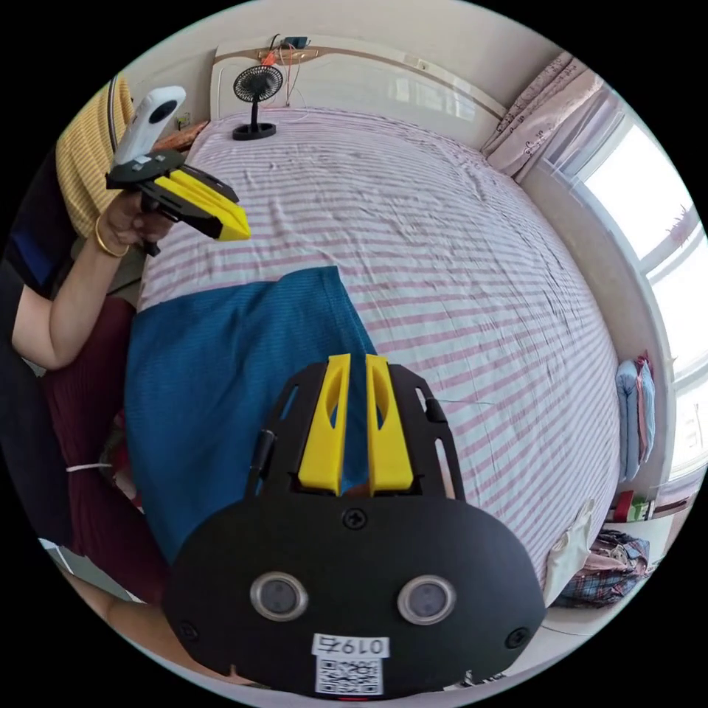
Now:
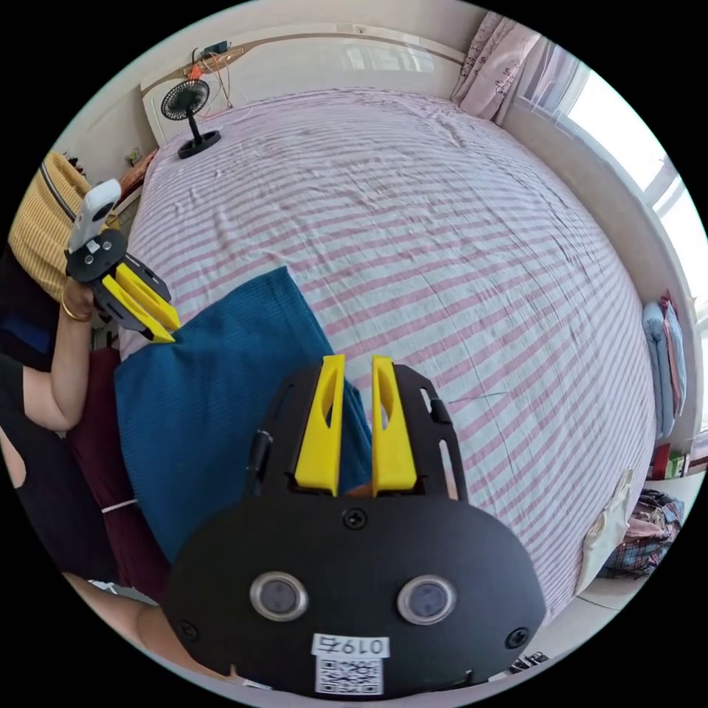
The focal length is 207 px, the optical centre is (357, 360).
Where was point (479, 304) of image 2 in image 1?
[480, 332]
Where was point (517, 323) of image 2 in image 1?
[506, 353]
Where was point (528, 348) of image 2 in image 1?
[512, 374]
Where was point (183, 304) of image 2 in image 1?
[231, 272]
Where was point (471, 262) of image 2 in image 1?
[477, 300]
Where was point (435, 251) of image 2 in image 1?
[452, 285]
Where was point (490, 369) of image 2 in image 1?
[483, 383]
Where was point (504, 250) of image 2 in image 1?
[503, 296]
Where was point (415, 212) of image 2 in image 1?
[440, 251]
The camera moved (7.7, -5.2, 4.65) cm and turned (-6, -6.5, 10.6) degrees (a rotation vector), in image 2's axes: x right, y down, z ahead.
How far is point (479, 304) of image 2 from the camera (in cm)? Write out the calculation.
Same point in image 1: (480, 332)
Lens distortion: too large to triangulate
Depth ≈ 29.1 cm
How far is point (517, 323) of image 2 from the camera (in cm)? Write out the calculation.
Same point in image 1: (506, 353)
Lens distortion: too large to triangulate
Depth ≈ 29.3 cm
